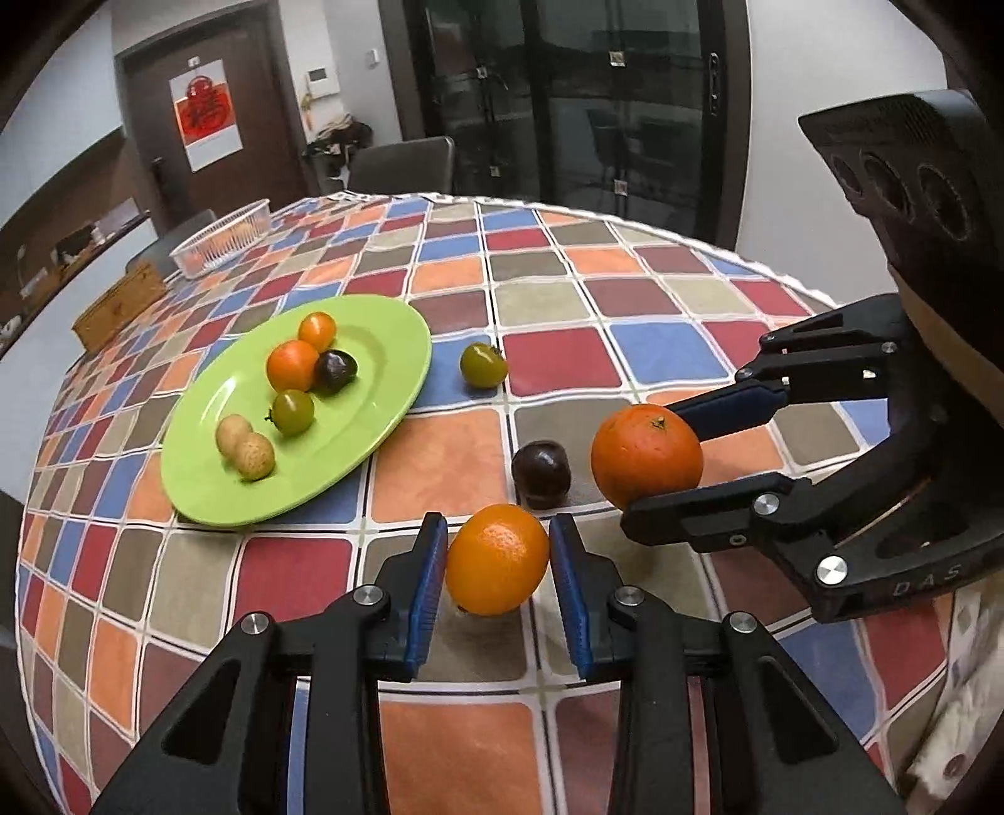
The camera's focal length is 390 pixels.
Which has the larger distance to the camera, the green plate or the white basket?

the white basket

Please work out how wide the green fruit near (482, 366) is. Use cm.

2.8 centimeters

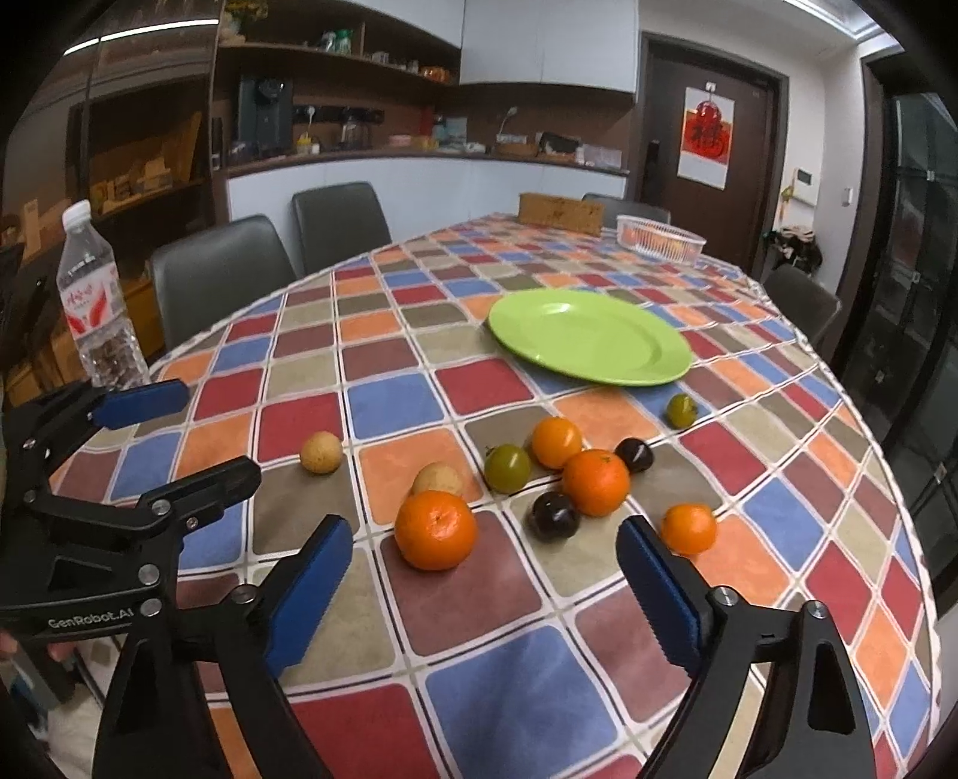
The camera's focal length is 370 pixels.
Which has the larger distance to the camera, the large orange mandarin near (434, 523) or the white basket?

the white basket

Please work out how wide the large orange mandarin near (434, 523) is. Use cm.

3.8 centimeters

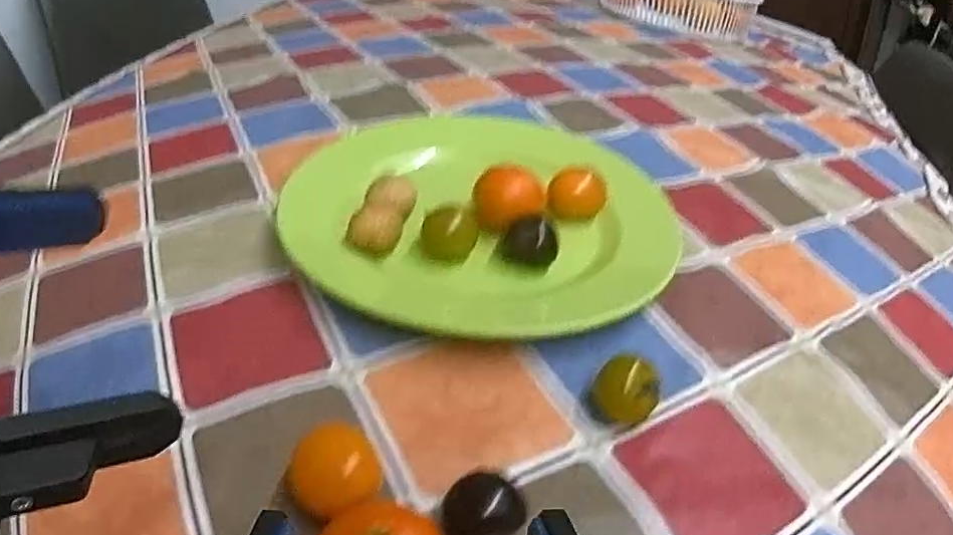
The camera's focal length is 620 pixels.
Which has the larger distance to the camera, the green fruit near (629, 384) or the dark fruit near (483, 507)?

the green fruit

